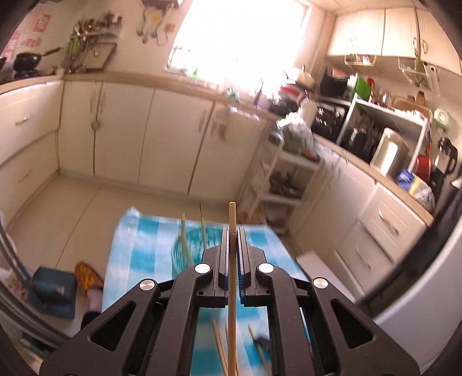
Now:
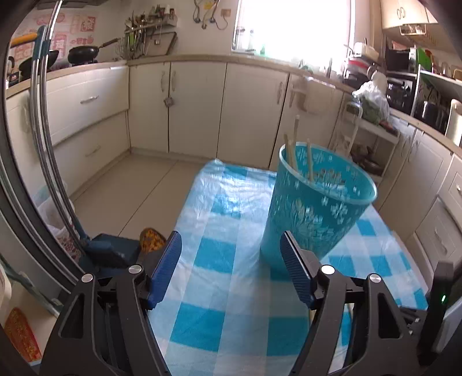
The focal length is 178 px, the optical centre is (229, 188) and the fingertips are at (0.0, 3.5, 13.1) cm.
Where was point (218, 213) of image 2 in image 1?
[136, 268]
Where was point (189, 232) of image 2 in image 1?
[115, 289]
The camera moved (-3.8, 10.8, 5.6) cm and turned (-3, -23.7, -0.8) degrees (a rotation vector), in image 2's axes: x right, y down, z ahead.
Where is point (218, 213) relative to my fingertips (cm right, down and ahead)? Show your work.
In image 1: (136, 268)
Lens distortion: too large to triangulate
Estimated depth: about 31.9 cm
Right of the camera: about -2.0 cm
Down from the camera: about 4.7 cm
Offset = (right, down, depth) - fingertips = (-2.0, 4.7, 31.9) - (0.0, 3.5, 13.1) = (-2.0, 1.2, 18.8) cm
Between the fingers? no
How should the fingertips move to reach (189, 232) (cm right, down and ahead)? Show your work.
In image 1: (115, 289)
Lens distortion: too large to triangulate
Estimated depth: about 27.6 cm
Right of the camera: about -6.5 cm
Down from the camera: about 7.1 cm
Offset = (right, down, depth) - fingertips = (-6.5, 7.1, 27.6) - (0.0, 3.5, 13.1) = (-6.5, 3.6, 14.5) cm
Between the fingers? no
